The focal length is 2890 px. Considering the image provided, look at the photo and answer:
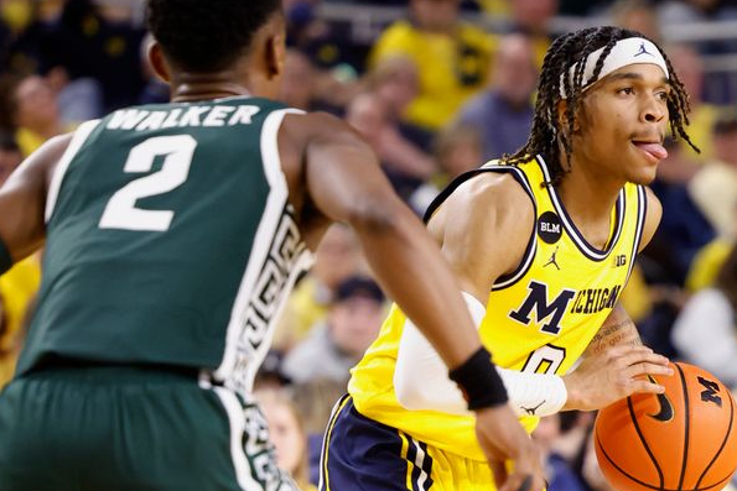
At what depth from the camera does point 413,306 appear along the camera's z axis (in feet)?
17.7

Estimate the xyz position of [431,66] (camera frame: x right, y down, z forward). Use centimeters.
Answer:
(46, -131, 2106)

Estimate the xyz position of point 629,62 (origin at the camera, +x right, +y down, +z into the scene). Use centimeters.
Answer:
(72, -51, 799)

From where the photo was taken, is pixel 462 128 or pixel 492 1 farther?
pixel 492 1

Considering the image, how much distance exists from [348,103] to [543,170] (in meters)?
11.4

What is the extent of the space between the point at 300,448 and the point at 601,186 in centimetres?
348

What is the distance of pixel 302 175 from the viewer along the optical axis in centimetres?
569

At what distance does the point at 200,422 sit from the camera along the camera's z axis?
17.6 ft

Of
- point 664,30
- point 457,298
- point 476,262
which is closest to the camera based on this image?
point 457,298

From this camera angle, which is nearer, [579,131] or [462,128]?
[579,131]

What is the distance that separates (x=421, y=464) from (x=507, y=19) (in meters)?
15.2

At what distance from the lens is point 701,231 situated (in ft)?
66.4

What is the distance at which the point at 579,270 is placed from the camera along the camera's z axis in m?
7.82

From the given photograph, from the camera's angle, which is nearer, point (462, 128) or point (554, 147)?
point (554, 147)

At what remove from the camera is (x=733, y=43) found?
2445 cm

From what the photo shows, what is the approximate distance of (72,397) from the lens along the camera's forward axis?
5.38 meters

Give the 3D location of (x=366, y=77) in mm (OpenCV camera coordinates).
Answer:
(-17, -1193, 20455)

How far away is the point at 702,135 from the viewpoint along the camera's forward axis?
22.3 metres

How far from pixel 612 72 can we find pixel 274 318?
245cm

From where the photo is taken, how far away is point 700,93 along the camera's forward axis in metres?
23.6

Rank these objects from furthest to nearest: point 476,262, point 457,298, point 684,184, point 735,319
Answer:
point 684,184 > point 735,319 > point 476,262 > point 457,298

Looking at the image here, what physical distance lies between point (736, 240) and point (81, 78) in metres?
4.36

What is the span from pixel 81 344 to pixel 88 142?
63 centimetres
